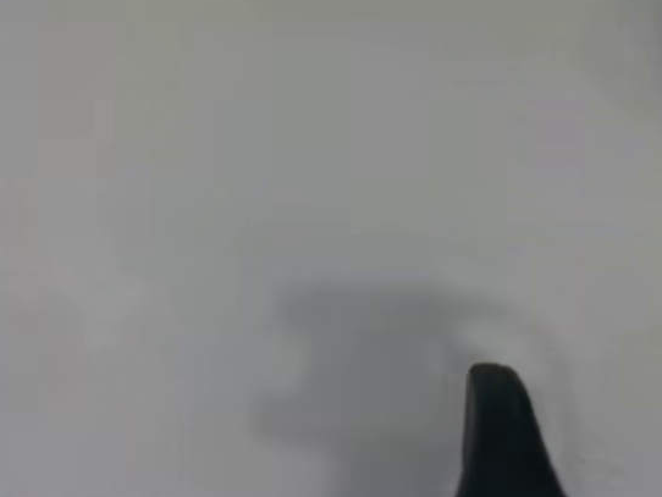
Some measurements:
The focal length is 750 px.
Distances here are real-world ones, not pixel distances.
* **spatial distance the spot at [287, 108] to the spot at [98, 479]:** 0.232 m
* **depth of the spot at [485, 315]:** 0.409 m
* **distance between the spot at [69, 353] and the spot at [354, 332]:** 0.161 m
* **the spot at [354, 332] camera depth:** 0.414 m
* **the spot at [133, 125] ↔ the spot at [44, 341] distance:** 0.133 m
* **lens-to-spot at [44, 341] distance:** 0.430 m
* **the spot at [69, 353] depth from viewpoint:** 0.428 m
